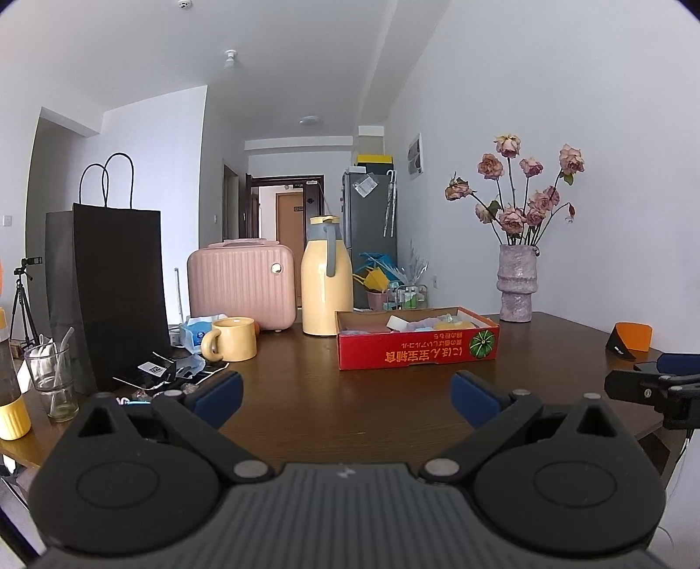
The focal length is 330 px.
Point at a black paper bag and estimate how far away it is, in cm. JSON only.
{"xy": [116, 293], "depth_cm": 48.9}
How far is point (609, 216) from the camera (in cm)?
70.8
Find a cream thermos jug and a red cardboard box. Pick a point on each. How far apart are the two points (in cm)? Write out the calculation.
Cream thermos jug: at (326, 280), depth ≈ 83.4 cm
Red cardboard box: at (416, 350), depth ≈ 60.9 cm
Offset across the image ≈ 23.2 cm
Depth offset = 83.4 - 60.9 = 22.5 cm
Straight-line distance = √(offset across the image² + depth offset²) = √(23.2² + 22.5²) = 32.3 cm
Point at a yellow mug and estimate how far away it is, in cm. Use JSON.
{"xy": [232, 339], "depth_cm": 64.5}
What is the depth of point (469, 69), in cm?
143.4
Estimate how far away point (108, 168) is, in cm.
262.9
